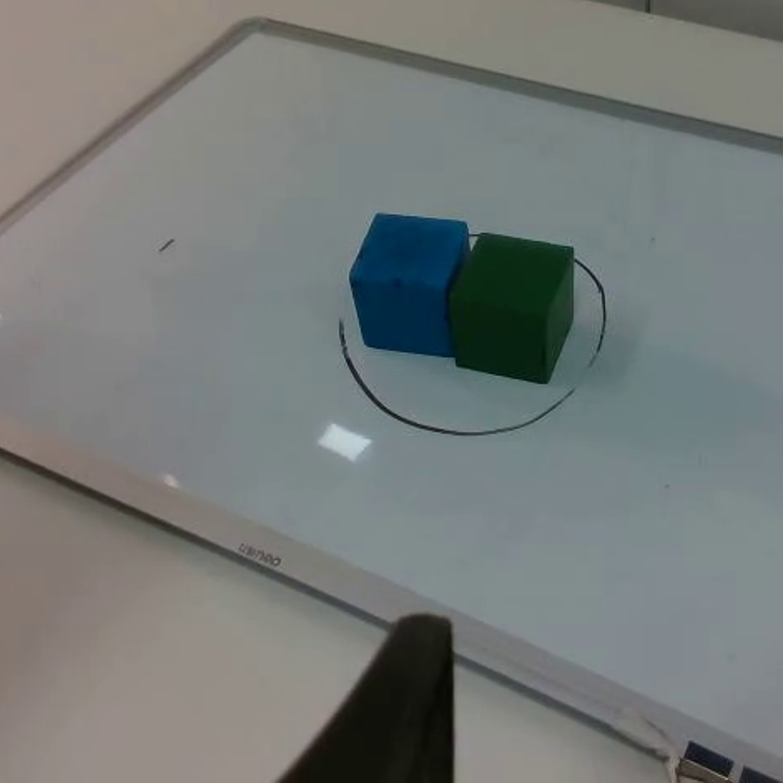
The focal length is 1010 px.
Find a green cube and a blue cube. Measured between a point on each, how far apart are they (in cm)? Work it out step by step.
Green cube: at (514, 291), depth ≈ 47.5 cm
Blue cube: at (409, 258), depth ≈ 49.3 cm
Difference in the image plane ≈ 5.4 cm
Depth difference = 49.3 − 47.5 = 1.8 cm
Distance = √(difference in the image plane² + depth difference²) = √(5.4² + 1.8²) = 5.7 cm
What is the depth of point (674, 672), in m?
0.396
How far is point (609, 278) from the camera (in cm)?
55.2
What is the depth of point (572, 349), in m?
0.517
